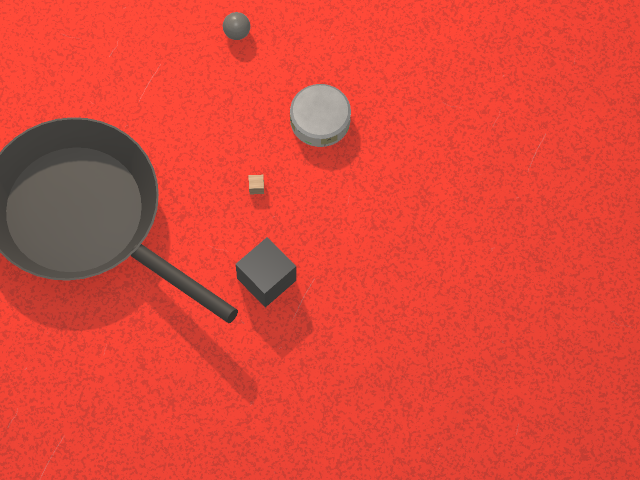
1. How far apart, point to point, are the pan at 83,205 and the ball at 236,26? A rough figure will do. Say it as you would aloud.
one foot
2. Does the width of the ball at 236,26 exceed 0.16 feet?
no
